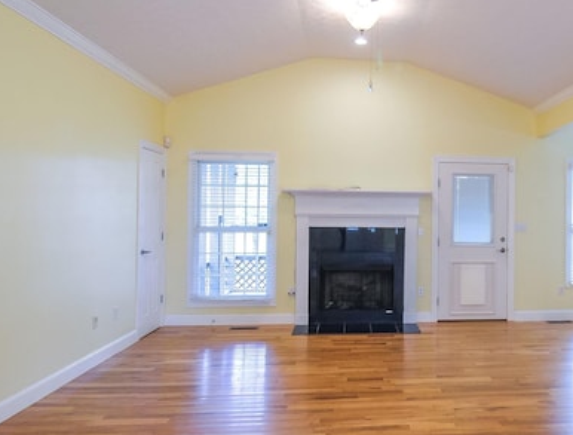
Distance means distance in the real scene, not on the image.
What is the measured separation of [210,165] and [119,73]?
1402 mm

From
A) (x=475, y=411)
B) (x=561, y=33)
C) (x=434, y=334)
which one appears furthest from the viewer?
(x=434, y=334)

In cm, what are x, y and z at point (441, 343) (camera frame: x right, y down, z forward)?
(164, 132, 397)

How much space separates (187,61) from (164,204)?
65.4 inches

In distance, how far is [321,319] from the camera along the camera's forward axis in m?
4.70

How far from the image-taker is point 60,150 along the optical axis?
3264 mm

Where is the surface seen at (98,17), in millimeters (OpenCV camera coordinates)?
(-1343, -1478, 3187)

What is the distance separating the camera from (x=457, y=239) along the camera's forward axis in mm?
4784

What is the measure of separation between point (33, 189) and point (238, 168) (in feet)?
7.66

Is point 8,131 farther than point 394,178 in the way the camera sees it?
No

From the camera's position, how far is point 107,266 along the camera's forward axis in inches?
154

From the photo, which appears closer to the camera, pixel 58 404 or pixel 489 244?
pixel 58 404

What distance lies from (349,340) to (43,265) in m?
2.79

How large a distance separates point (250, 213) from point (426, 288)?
237 centimetres

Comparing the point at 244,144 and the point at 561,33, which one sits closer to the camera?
the point at 561,33

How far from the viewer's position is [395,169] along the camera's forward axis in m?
4.81

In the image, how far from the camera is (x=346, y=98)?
4857 mm

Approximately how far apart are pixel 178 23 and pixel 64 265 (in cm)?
213

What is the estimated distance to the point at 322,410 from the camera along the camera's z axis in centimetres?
267

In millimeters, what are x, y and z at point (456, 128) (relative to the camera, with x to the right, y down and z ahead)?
(2170, -1128, 4768)

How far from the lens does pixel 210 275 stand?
16.5 feet

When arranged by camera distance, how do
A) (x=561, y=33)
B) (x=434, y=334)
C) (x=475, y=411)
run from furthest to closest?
(x=434, y=334) → (x=561, y=33) → (x=475, y=411)

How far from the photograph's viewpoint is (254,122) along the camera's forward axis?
4.94 meters
